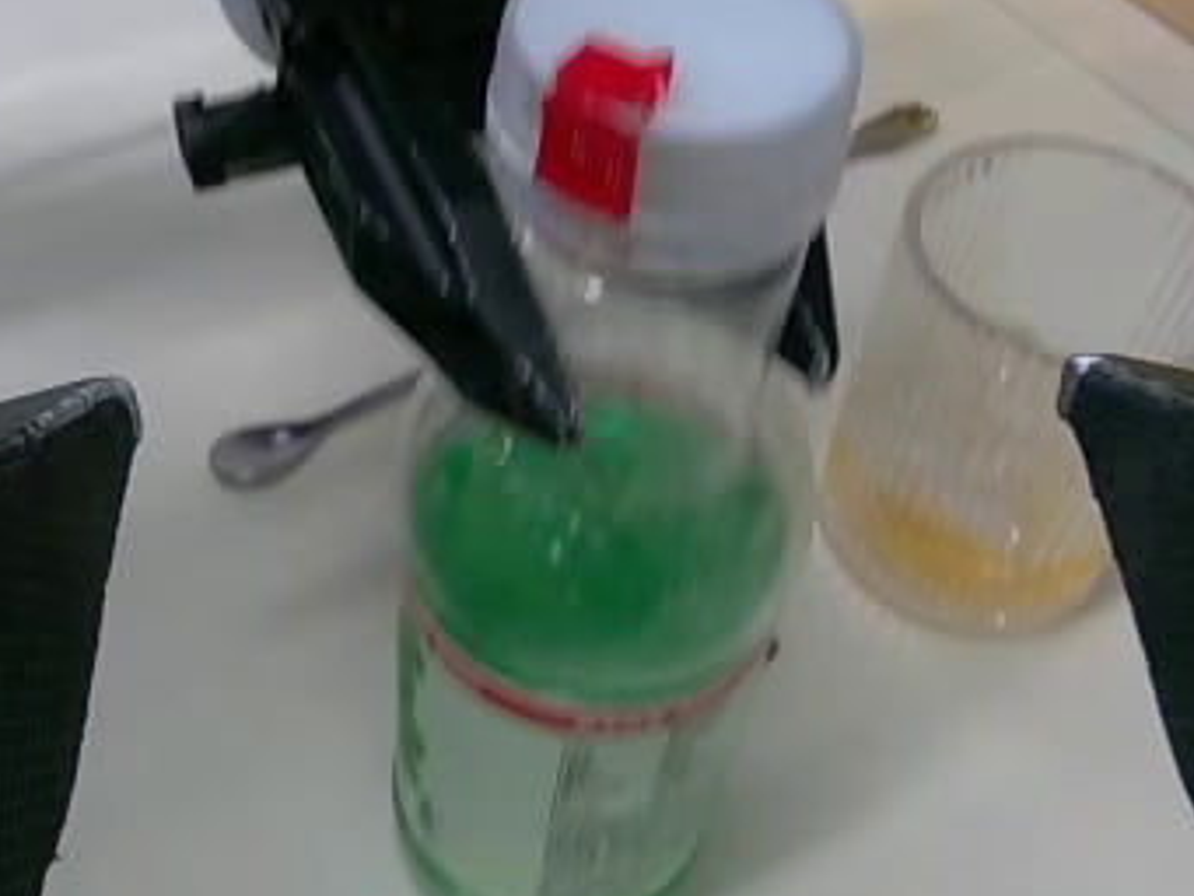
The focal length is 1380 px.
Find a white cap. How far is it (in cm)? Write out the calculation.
Location: (740, 148)
Edge pixels: (494, 64), (847, 135)
Apparent span = √((847 − 494)² + (135 − 64)²) = 360 px
Real span ≈ 3.7 cm
Depth = focal length × real span / apparent span = 1380 × 3.7 / 360 = 14.2 cm
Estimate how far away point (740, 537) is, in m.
0.184
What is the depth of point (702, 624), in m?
0.186
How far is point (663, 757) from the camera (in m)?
0.205
